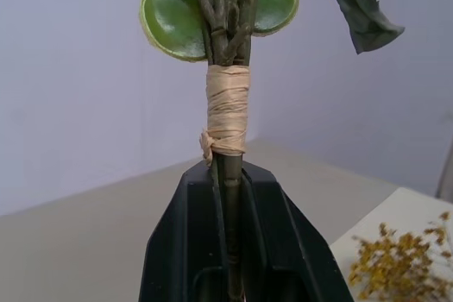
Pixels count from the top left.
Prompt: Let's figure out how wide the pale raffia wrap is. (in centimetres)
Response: I'd say 1.0cm.

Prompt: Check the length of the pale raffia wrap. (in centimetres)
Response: I'd say 2.3cm.

